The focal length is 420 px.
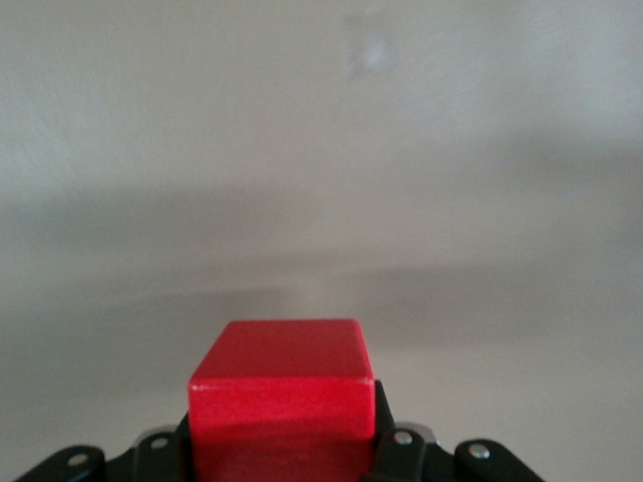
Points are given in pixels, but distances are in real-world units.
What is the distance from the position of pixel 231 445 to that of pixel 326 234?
0.137 metres

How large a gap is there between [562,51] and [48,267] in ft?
0.984

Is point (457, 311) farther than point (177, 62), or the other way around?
point (457, 311)

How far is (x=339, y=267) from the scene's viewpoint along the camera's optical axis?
0.774 ft

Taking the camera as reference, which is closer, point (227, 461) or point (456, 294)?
point (227, 461)

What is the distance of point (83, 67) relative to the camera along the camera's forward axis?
0.675 feet

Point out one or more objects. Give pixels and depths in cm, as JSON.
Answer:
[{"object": "block", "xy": [282, 394], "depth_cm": 10.9}]

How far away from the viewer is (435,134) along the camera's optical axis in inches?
8.76

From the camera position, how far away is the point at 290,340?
13.5 centimetres

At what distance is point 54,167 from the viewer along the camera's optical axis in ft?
0.707

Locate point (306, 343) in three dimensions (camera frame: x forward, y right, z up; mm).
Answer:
(131, -5, -33)

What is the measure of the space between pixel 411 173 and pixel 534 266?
9.3cm

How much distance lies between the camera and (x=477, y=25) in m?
0.211

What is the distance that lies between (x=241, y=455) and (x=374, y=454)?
3.7 centimetres

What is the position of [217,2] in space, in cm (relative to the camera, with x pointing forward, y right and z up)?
(20.3, -5.1, 11.7)

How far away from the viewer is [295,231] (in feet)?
0.755

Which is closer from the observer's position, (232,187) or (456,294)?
(232,187)

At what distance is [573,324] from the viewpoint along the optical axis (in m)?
0.252
